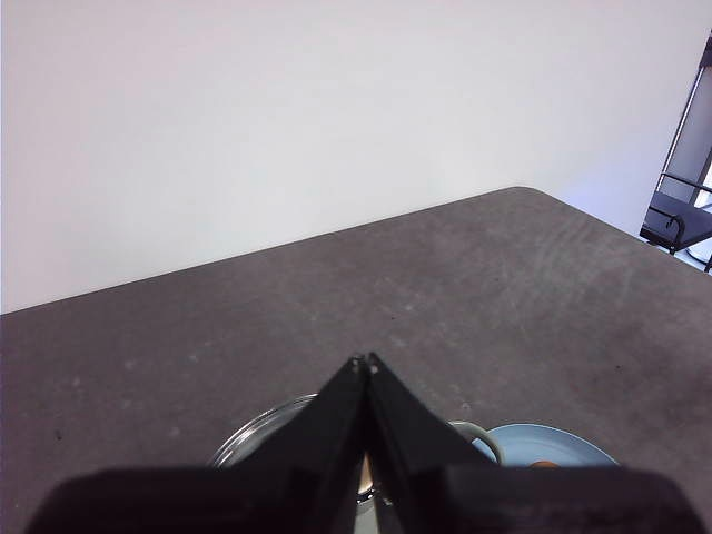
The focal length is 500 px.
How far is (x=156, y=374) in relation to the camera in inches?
26.19

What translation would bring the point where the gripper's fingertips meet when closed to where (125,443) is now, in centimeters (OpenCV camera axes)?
(-26.9, 17.1, 44.0)

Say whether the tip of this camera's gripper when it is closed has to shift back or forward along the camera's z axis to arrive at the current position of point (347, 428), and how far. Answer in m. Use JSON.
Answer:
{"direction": "back", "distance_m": 0.038}

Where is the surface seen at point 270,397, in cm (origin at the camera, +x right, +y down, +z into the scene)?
(-11.8, 16.5, 64.0)

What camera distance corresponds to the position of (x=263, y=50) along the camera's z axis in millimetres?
761

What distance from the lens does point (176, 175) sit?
78.8 centimetres

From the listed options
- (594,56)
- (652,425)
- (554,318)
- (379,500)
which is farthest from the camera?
(594,56)

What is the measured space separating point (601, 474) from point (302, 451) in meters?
0.045

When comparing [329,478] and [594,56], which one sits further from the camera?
[594,56]

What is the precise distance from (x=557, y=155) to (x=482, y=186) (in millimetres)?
240

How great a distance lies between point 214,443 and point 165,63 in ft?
1.668

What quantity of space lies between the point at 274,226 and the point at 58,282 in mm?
353

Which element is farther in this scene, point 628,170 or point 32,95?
point 628,170

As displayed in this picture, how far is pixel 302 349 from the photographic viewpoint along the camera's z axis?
71.8cm

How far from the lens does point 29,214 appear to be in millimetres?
707

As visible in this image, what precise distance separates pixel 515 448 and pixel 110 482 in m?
0.598

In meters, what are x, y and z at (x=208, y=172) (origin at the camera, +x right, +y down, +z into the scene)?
(-0.250, -0.152, 0.813)

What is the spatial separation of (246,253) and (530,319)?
507 millimetres

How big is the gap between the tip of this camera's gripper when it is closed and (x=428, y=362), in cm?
59.3

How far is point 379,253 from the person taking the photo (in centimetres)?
95.3

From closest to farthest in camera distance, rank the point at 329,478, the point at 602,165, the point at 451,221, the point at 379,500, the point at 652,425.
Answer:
the point at 329,478 < the point at 379,500 < the point at 652,425 < the point at 451,221 < the point at 602,165

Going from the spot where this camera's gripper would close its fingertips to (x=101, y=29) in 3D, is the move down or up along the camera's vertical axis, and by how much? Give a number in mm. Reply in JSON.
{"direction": "up", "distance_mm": 329}

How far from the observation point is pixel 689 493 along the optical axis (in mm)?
555

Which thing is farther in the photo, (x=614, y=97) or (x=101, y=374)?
(x=614, y=97)

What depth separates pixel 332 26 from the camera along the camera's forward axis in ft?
2.617

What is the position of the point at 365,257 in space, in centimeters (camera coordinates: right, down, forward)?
(0.2, -1.9, 93.4)

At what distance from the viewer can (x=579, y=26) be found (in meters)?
1.068
